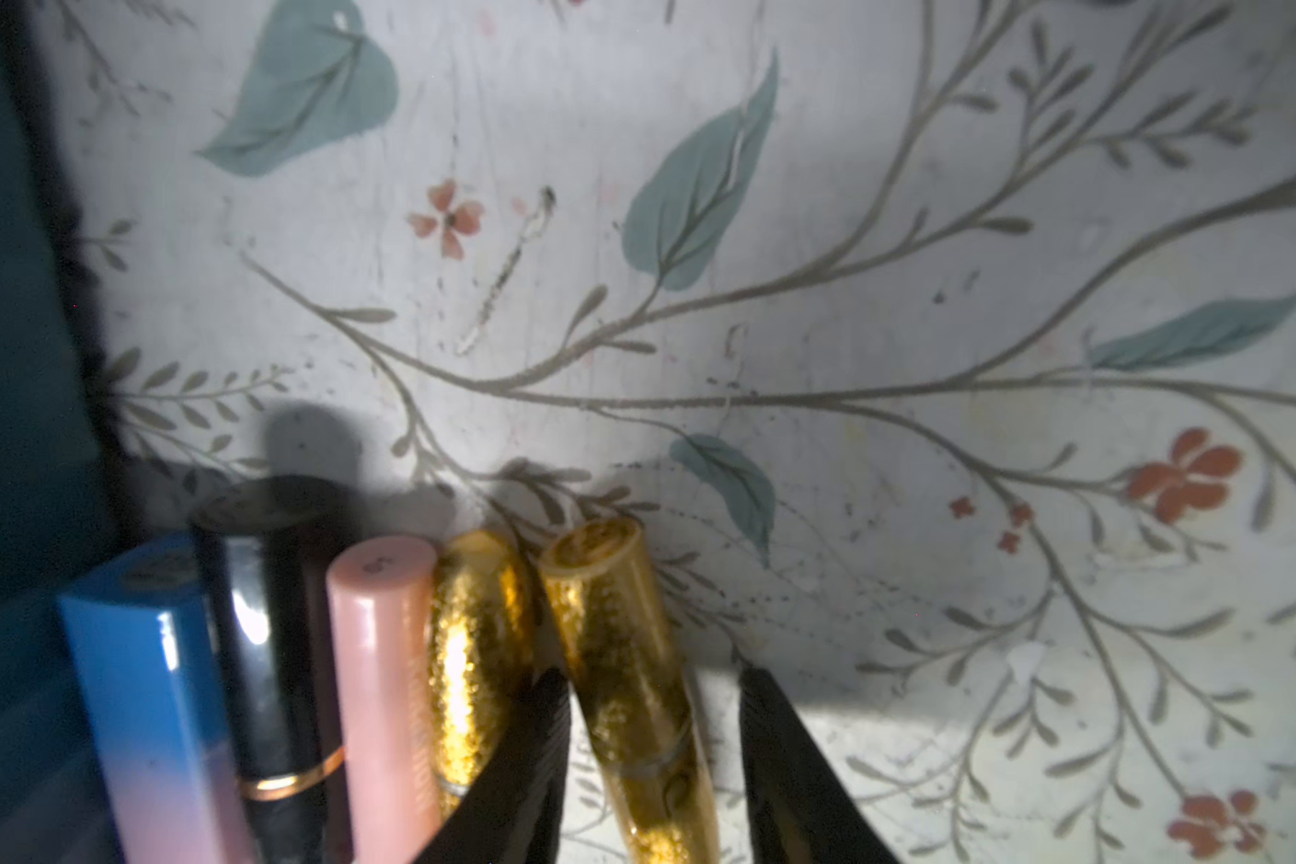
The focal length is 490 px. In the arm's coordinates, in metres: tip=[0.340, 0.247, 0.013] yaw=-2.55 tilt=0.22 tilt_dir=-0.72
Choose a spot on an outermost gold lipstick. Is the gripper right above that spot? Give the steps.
Outermost gold lipstick: pixel (621, 636)
Spot straight below the gripper: (664, 699)
Error right in the picture ~ -0.007 m
Error up in the picture ~ 0.022 m
Picture right, in the arm's axes = (cos(yaw), sin(yaw)) = (cos(-2.55), sin(-2.55)) = (-0.830, -0.558)
Picture up, in the arm's axes = (-sin(yaw), cos(yaw)) = (0.558, -0.830)
Move = error right * picture right + error up * picture up = -0.007 * (-0.830, -0.558) + 0.022 * (0.558, -0.830) = (0.018, -0.014) m
Goal = tip + move = (0.340, 0.247) + (0.018, -0.014) = (0.358, 0.233) m
Length of the move = sqrt(0.018**2 + (-0.014)**2) = 0.023 m
Lined up (within 0.02 m)? 0.023 >= 0.02, so no
